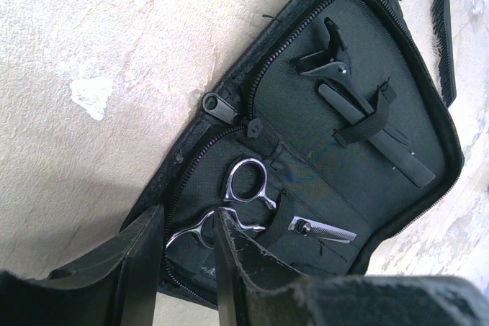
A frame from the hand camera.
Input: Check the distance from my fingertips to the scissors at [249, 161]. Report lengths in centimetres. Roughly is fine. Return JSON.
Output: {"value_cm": 5}
